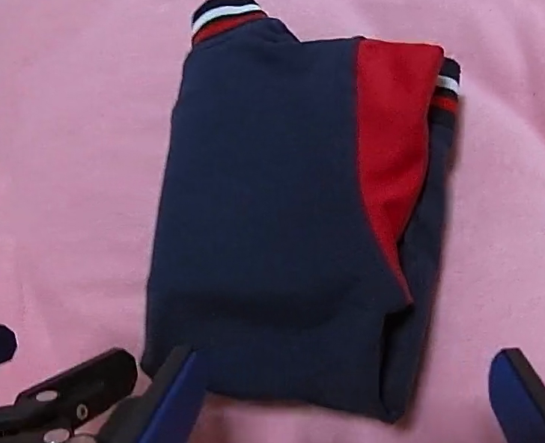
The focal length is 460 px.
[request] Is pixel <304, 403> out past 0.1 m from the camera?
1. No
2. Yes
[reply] 2
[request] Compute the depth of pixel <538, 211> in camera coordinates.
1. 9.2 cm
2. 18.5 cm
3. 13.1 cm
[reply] 2
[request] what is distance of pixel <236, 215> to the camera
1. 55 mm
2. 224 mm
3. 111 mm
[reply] 2
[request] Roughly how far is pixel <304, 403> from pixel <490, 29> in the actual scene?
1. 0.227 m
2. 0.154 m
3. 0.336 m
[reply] 1
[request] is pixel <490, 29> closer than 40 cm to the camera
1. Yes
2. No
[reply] 1
